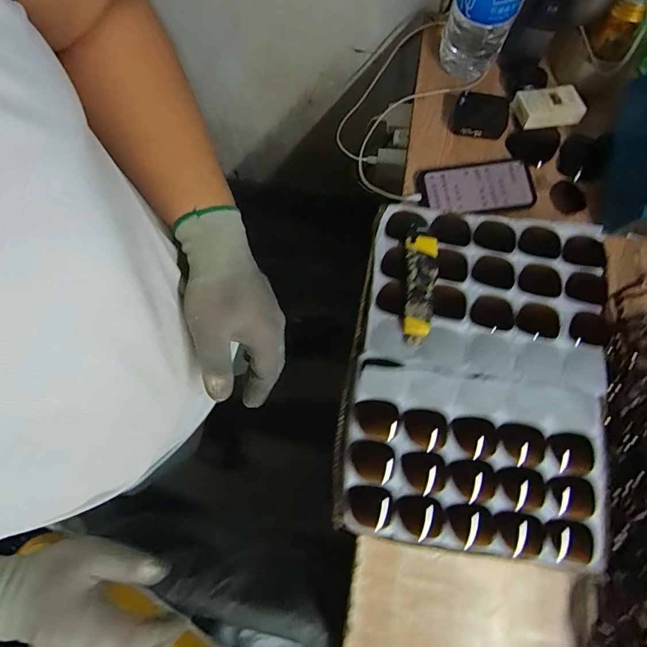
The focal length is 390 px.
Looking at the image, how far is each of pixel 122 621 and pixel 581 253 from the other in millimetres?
640

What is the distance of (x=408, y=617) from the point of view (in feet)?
1.55

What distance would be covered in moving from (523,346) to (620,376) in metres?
0.15

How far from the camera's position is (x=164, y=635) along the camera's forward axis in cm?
32.3

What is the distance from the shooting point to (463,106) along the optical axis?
0.62 meters

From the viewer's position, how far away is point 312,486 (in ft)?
4.06

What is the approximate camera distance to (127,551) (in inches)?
13.34

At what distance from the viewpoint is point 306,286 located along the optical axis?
52.15 inches

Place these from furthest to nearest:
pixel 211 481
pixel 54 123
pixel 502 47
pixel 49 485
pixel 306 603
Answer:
pixel 211 481
pixel 502 47
pixel 306 603
pixel 49 485
pixel 54 123

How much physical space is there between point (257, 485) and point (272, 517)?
0.12 m

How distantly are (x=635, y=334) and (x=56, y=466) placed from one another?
64.4 centimetres

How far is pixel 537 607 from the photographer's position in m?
0.47

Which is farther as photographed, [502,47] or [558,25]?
[502,47]

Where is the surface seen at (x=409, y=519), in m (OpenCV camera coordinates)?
(0.098, 0.222, 0.439)

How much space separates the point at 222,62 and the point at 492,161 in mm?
706

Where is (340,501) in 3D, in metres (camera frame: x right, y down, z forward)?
(0.020, 0.209, 0.453)

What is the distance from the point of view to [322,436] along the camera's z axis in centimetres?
116.0

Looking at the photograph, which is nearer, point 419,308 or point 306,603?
point 419,308

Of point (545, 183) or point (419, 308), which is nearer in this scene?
point (419, 308)

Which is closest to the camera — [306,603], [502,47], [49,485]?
[49,485]

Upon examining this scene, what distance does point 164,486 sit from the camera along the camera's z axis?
3.943ft

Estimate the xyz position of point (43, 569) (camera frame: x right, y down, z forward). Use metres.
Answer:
(-0.228, 0.200, 0.314)

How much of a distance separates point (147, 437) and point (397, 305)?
315 mm
